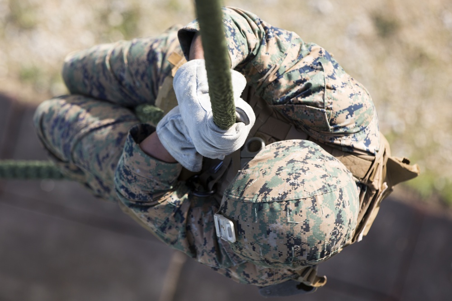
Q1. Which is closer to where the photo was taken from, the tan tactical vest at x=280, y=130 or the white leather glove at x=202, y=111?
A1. the white leather glove

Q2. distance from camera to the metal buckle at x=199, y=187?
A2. 1.53 meters

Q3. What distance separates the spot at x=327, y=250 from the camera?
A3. 1.33 meters

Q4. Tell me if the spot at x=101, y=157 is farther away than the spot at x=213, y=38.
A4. yes

